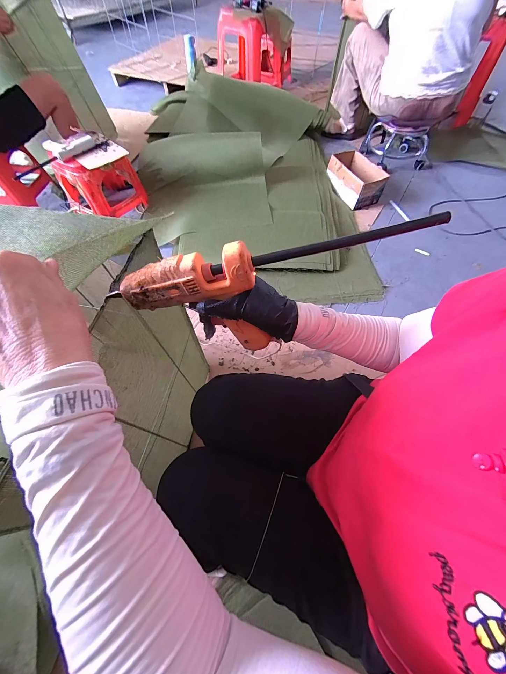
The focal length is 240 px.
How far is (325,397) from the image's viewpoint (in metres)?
0.446

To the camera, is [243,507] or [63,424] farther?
[243,507]

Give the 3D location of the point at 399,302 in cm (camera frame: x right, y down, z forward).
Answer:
(60.5, -14.2, 100.8)

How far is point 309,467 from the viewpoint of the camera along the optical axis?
0.400 meters

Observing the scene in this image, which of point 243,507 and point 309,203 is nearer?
point 243,507

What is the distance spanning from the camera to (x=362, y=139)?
1.590 meters

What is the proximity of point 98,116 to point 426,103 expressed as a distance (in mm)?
1779

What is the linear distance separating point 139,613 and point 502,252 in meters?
1.662

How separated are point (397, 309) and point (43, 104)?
70.30 inches

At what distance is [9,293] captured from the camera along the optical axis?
0.164 m

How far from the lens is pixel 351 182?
120.1 centimetres

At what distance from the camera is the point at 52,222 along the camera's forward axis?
1.246 feet

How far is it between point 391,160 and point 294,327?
1646 mm

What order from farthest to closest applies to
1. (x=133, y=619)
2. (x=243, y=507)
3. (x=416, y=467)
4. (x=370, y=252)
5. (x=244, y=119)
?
(x=244, y=119)
(x=370, y=252)
(x=243, y=507)
(x=416, y=467)
(x=133, y=619)

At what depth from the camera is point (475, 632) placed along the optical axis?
0.136 m

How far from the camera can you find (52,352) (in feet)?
0.527

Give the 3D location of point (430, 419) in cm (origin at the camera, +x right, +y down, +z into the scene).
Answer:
(16.0, 7.4, 22.1)

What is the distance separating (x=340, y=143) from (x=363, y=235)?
6.089ft

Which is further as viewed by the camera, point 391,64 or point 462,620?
point 391,64

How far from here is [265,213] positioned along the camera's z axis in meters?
1.129

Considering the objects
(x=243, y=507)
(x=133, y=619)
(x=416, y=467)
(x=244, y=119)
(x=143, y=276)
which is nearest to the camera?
(x=133, y=619)

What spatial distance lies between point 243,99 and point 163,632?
204.2cm

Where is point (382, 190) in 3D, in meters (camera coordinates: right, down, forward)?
(0.663, -0.751, 1.254)
